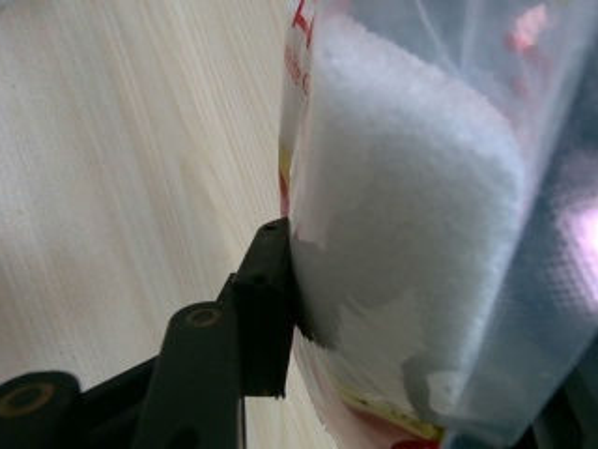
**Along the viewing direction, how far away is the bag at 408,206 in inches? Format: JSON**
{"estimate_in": 2.1}

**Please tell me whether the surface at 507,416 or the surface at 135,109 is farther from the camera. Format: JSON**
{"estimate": "surface at 135,109"}

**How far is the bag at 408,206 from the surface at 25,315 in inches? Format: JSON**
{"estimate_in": 6.5}

